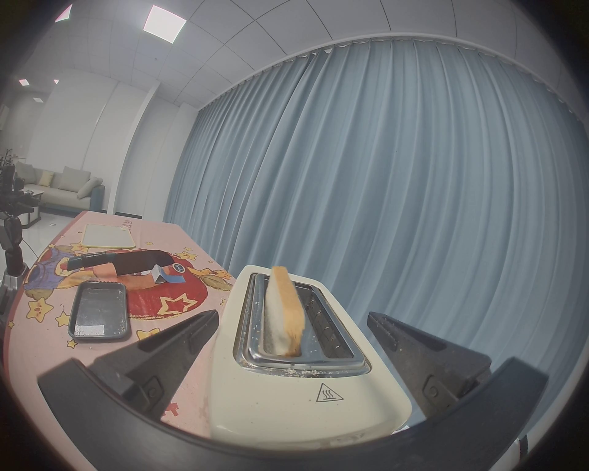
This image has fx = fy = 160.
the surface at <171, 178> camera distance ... 111 inches.
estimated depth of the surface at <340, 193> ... 33 inches.
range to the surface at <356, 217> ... 31 inches.
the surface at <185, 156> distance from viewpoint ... 101 inches.
